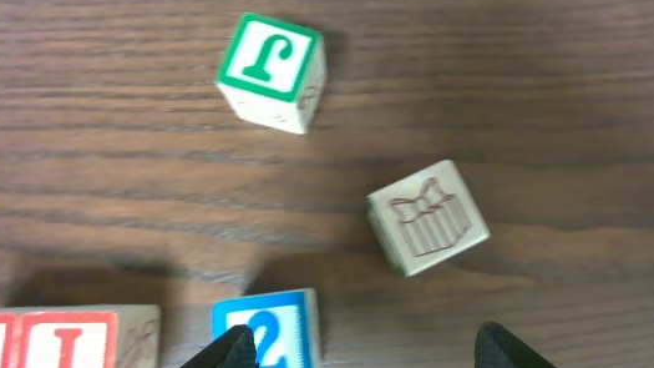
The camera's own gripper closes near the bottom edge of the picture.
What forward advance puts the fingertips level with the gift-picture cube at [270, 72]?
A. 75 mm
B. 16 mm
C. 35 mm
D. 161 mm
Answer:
A
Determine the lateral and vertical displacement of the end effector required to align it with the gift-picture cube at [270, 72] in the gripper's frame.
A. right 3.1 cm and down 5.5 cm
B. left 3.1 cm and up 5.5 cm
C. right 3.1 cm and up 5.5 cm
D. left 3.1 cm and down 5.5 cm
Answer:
B
